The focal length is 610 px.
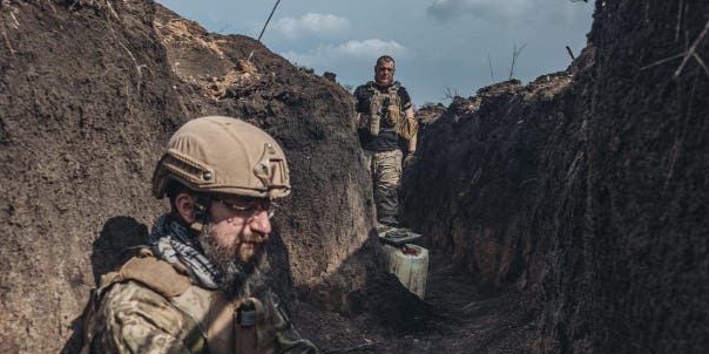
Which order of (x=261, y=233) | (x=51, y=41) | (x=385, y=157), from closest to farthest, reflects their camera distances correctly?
(x=261, y=233)
(x=51, y=41)
(x=385, y=157)

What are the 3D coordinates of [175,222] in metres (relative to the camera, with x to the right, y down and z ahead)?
(-0.81, 0.21, 2.76)

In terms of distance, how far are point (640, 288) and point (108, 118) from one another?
3.01 metres

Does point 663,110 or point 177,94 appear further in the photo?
point 177,94

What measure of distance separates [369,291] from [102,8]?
4.35 m

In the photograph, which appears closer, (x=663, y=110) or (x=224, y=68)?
(x=663, y=110)

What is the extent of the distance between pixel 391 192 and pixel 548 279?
427 cm

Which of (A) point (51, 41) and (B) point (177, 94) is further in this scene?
(B) point (177, 94)

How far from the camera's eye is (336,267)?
686 cm

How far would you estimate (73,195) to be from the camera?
3.33 meters

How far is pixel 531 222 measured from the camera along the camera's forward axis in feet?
26.2

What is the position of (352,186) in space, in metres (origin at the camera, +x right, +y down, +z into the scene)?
(-0.02, 0.12, 7.32)

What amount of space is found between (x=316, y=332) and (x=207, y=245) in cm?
367

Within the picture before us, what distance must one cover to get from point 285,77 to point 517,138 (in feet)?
14.8

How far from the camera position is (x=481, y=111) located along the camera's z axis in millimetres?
13095

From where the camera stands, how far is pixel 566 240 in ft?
12.3

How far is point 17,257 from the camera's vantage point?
2971mm

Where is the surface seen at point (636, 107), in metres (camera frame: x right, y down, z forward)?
(1.07, -0.26, 2.32)

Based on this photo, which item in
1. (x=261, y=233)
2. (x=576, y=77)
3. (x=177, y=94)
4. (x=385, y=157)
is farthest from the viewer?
(x=385, y=157)

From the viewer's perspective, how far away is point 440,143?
15.0 metres

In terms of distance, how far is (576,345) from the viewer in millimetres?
2945

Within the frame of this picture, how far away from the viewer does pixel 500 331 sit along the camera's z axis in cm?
629

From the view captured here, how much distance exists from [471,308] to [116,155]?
5.85 metres
